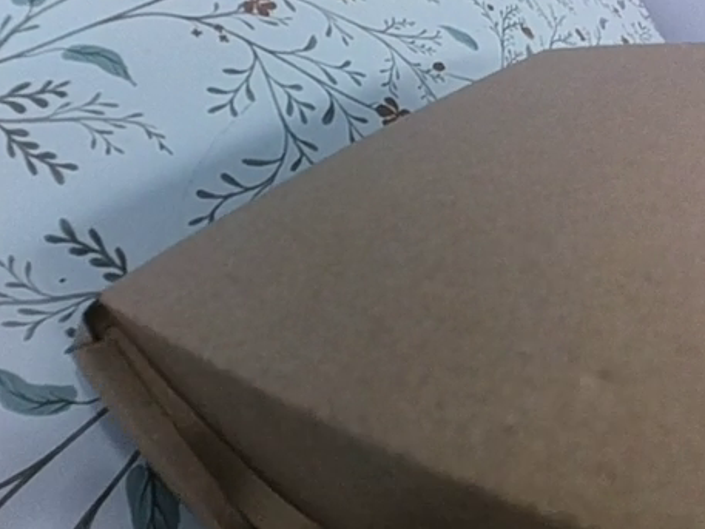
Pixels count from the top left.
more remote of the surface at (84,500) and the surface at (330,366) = The surface at (84,500)
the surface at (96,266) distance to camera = 5 inches
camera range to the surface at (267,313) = 3 inches
